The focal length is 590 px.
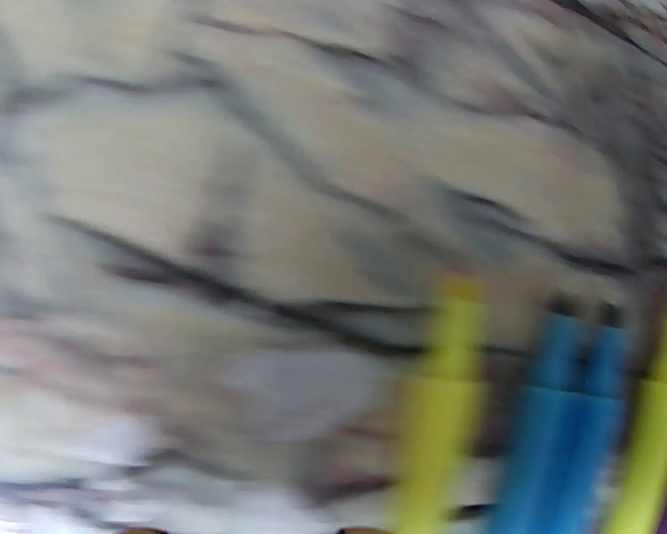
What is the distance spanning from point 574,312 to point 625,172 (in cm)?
4.7

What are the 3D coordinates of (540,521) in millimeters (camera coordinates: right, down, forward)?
(58, 70, 142)

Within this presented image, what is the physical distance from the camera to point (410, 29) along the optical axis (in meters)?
0.152

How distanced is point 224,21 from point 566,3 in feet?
0.358

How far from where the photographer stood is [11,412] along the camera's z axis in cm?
12.9

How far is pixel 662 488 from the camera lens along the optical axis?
14.8cm

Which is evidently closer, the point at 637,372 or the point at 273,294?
the point at 273,294

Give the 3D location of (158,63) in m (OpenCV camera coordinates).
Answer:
(-0.044, -0.051, 0.139)

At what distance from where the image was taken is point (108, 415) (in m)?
0.134

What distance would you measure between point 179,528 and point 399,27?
0.475 feet

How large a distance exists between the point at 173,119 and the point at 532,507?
0.451 ft

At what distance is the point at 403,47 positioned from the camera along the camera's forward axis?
152mm

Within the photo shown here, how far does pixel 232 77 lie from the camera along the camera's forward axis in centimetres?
14.2

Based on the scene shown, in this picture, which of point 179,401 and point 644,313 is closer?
point 179,401

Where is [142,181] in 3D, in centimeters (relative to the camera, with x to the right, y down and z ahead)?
(-4.6, -2.0, 13.7)

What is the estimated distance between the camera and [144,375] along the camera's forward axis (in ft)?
0.446

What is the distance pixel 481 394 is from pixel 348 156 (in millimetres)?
72

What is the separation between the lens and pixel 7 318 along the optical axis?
12.9 cm

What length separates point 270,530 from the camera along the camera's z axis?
14.0 centimetres

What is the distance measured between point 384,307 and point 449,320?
0.055 ft

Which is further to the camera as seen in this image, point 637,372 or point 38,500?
point 637,372
